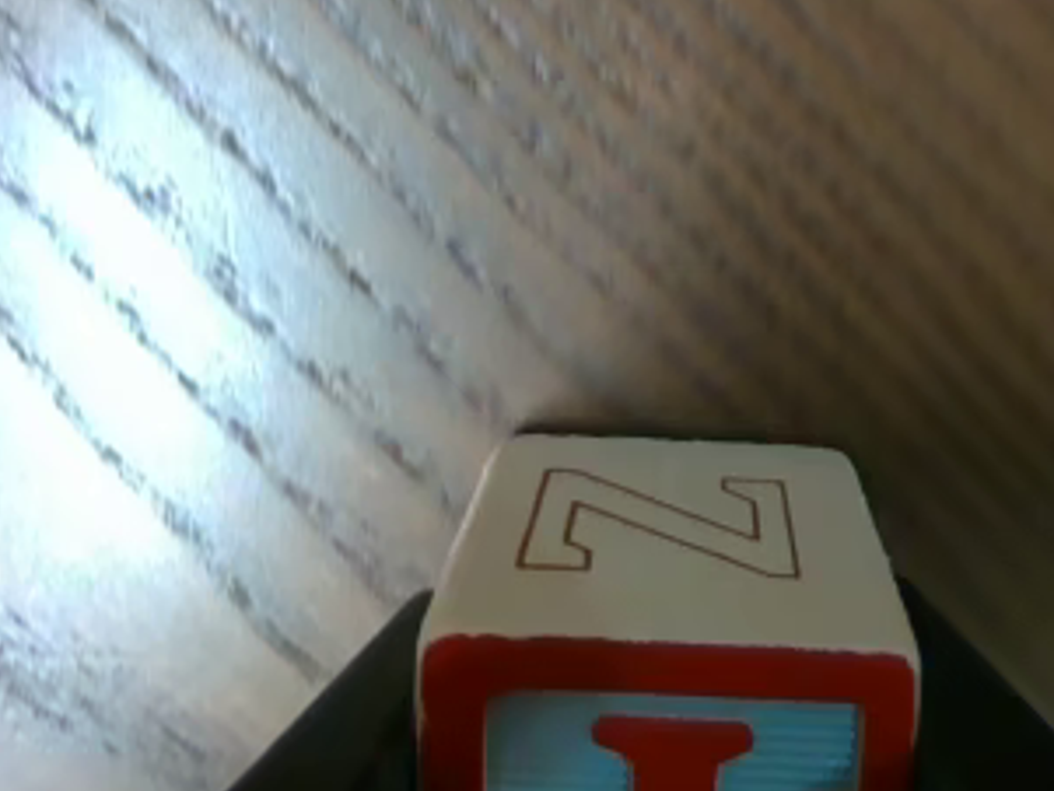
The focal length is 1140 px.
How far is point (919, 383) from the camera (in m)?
0.096
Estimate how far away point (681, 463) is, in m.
0.093
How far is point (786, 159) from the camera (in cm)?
9.2
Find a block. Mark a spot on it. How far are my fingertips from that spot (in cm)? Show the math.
Where the fingertips would meet: at (641, 673), depth: about 9.5 cm
Block: at (667, 666), depth: about 7.0 cm
Ahead = object depth - fingertip depth = 7.0 - 9.5 = -2.5 cm
Right of the fingertips: about 0.2 cm
Down from the fingertips: about -0.9 cm
Straight-line distance = sqrt(ahead^2 + right^2 + down^2) = sqrt((-2.5)^2 + 0.2^2 + (-0.9)^2) = 2.7 cm
